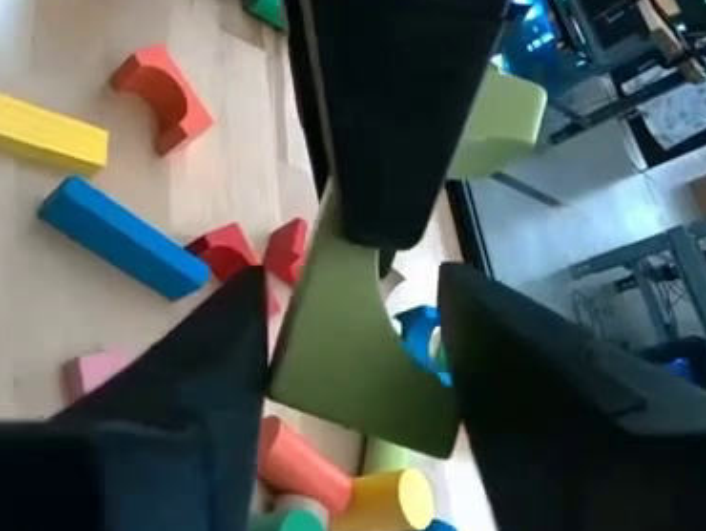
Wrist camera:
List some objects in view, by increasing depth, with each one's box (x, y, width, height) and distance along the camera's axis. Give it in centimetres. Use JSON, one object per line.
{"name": "blue rectangular block", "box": [38, 176, 172, 124], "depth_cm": 30.6}
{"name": "red block", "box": [187, 223, 71, 60], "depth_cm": 36.3}
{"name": "red arch block", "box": [111, 46, 103, 111], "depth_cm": 38.3}
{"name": "red block", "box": [265, 218, 42, 67], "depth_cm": 40.8}

